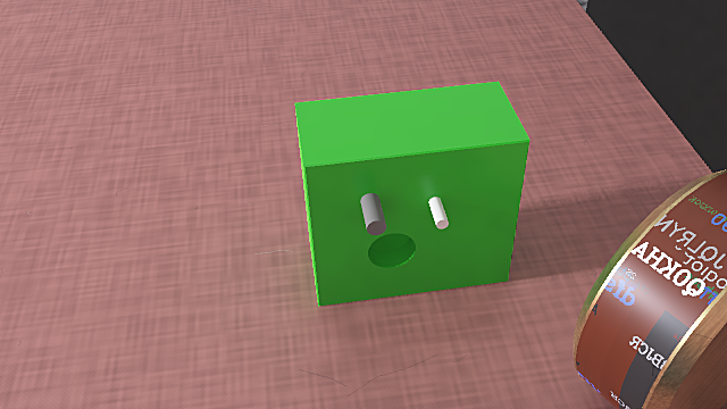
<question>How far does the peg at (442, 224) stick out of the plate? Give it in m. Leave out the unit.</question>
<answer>0.012</answer>
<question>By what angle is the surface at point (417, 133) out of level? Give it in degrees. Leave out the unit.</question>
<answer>0</answer>
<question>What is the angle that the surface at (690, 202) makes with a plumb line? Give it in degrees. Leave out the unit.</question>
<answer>75</answer>
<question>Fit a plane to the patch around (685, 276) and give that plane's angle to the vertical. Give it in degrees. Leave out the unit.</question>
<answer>53</answer>
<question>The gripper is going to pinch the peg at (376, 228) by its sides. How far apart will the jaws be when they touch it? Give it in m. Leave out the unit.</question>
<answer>0.007</answer>
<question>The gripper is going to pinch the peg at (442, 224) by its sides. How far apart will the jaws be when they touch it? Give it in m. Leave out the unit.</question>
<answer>0.004</answer>
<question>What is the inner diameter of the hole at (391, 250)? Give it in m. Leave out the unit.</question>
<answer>0.018</answer>
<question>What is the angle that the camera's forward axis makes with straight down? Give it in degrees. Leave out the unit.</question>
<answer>48</answer>
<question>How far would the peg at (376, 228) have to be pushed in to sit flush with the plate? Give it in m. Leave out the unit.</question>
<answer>0.014</answer>
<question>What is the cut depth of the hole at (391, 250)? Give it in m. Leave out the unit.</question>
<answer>0.009</answer>
